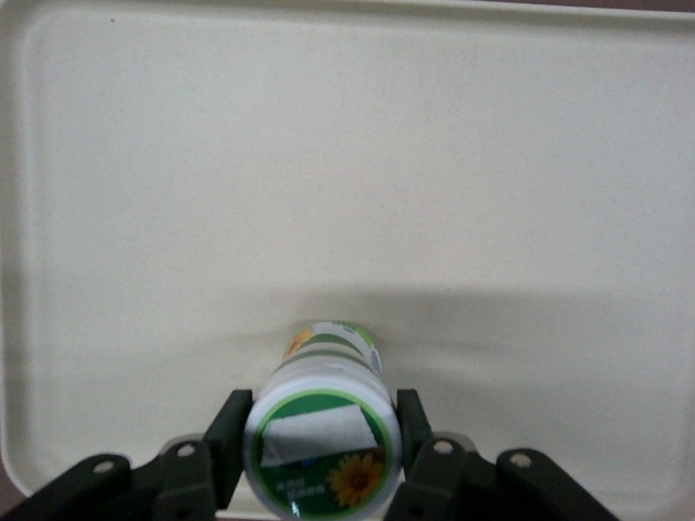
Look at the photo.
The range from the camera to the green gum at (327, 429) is 13.7 cm.
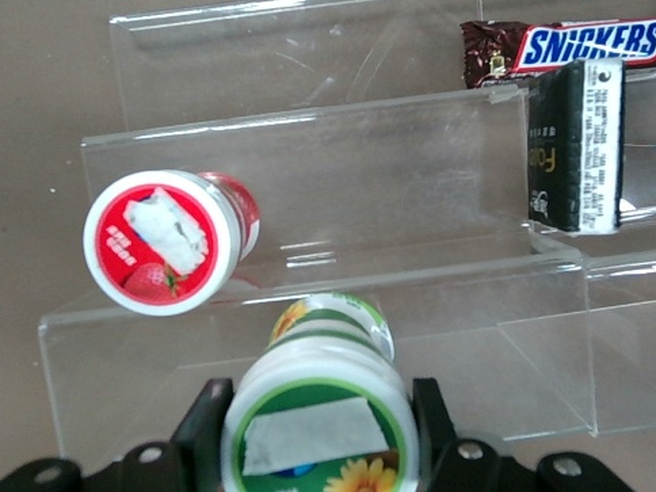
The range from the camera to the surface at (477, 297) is 22.2 cm.
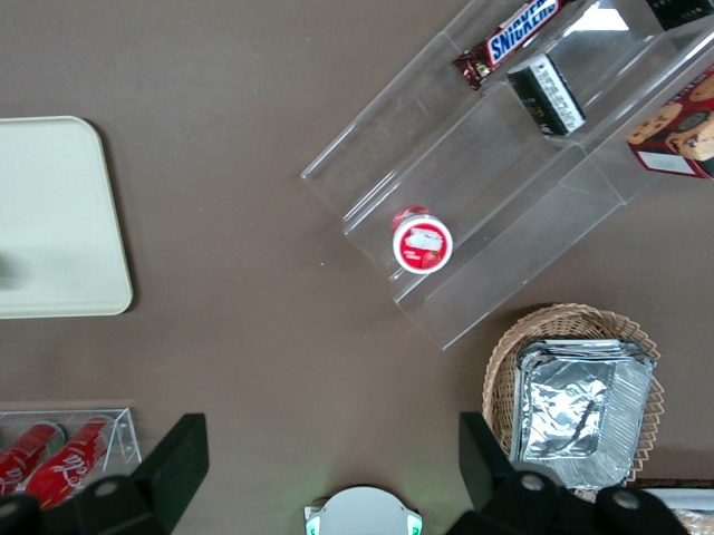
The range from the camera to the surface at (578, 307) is 56.2 cm.
